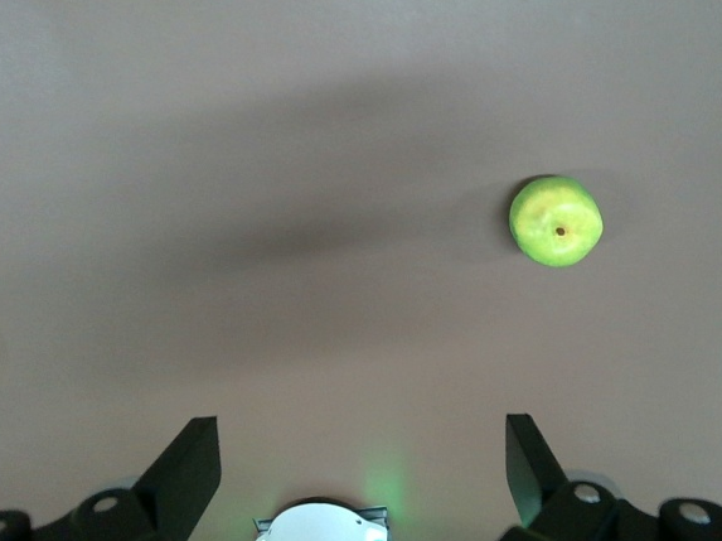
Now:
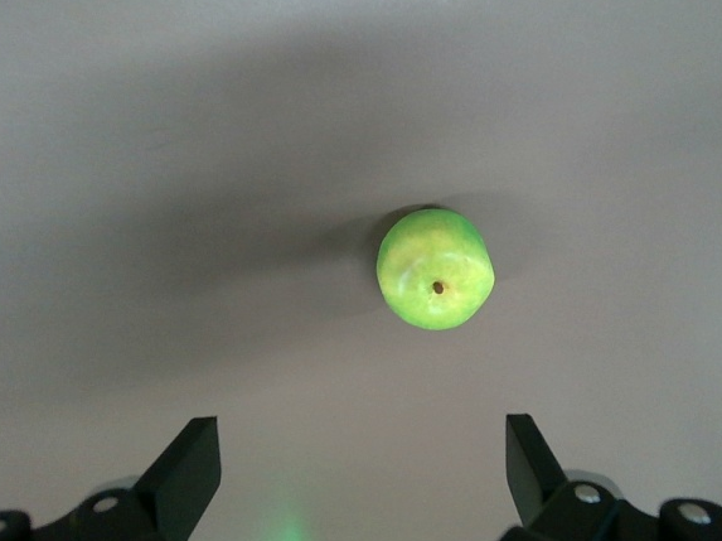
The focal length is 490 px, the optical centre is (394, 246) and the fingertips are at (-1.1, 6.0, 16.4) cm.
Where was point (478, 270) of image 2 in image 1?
[592, 219]
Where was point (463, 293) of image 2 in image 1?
[579, 236]
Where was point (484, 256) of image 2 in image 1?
[596, 210]
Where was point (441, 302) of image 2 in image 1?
[562, 242]
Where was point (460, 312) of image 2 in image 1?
[576, 251]
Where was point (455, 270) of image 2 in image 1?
[576, 217]
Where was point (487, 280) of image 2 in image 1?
[597, 228]
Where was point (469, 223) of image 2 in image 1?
[583, 188]
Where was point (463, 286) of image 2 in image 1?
[580, 230]
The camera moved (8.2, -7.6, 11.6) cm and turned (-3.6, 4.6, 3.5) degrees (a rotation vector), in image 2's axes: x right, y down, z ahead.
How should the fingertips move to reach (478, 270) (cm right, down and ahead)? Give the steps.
In image 1: (592, 219)
Lens distortion: small
With the camera's turn undone = (592, 219) rotated by (3.6, -4.6, -3.5) degrees = (546, 179)
Shift in y = 179 - 270 = -91 px
Pixels from centre = 179 - 246 = -67 px
Depth = (focal length × move down - pixels from centre × move ahead) / shift = (490 × (-7.6) - (-67) × 11.6) / (-91) = (-3724 - (-777.2)) / (-91) = -2946.8 / (-91) = 32.4 cm
Right of the camera = (x - centre x) × depth / focal length = (478 - 394) × 32.4 / 490 = 5.6 cm
Down from the camera = (y - centre y) × depth / focal length = (270 - 246) × 32.4 / 490 = 1.6 cm
From the fingertips = (right, down, depth) - fingertips = (5.6, 1.6, 32.4) - (-1.1, 6.0, 16.4) = (6.7, -4.4, 16.0) cm
If I closed now, would that point be between the fingertips? no
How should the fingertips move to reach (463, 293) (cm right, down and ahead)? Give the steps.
In image 1: (579, 236)
Lens distortion: small
With the camera's turn undone = (579, 236) rotated by (3.6, -4.6, -3.5) degrees = (534, 196)
Shift in y = 196 - 293 = -97 px
Pixels from centre = 196 - 246 = -50 px
Depth = (focal length × move down - pixels from centre × move ahead) / shift = (490 × (-7.6) - (-50) × 11.6) / (-97) = (-3724 - (-580)) / (-97) = -3144 / (-97) = 32.4 cm
Right of the camera = (x - centre x) × depth / focal length = (463 - 394) × 32.4 / 490 = 4.6 cm
Down from the camera = (y - centre y) × depth / focal length = (293 - 246) × 32.4 / 490 = 3.1 cm
From the fingertips = (right, down, depth) - fingertips = (4.6, 3.1, 32.4) - (-1.1, 6.0, 16.4) = (5.7, -2.9, 16.0) cm
If I closed now, would that point be between the fingertips? no
